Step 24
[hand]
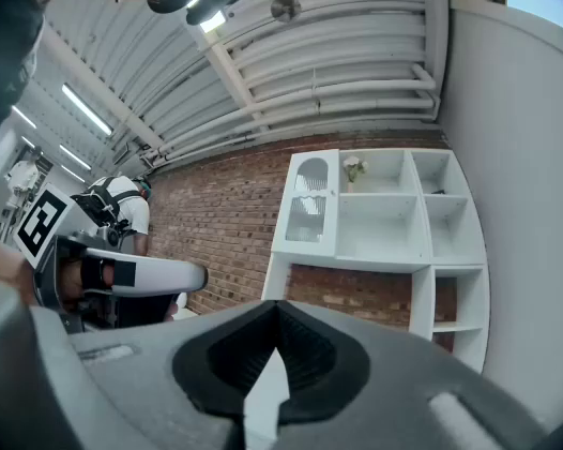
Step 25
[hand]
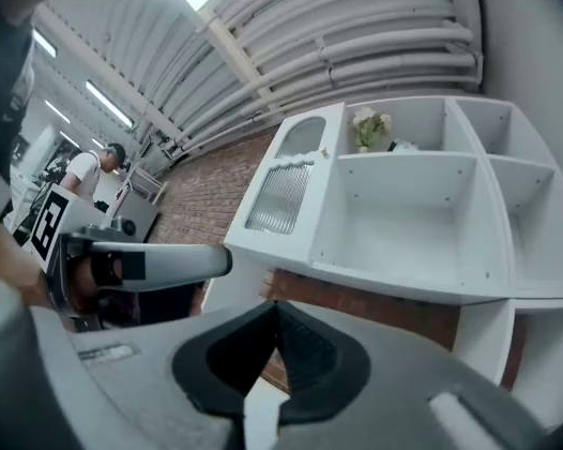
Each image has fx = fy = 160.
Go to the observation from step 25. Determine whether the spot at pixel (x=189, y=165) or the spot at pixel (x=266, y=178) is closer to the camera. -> The nearer one is the spot at pixel (x=266, y=178).
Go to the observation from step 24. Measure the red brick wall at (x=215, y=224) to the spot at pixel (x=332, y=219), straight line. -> roughly 3.8 ft
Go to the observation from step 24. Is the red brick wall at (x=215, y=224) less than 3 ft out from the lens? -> No.
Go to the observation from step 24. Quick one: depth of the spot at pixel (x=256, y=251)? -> The spot at pixel (x=256, y=251) sits about 3.9 ft away.
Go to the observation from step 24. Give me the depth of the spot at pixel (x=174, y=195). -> Roughly 6.8 ft from the viewpoint.
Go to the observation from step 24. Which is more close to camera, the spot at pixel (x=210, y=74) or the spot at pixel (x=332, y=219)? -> The spot at pixel (x=332, y=219), by the look of it.
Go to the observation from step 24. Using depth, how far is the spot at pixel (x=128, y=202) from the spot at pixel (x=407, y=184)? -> Best guess: 5.7 ft.
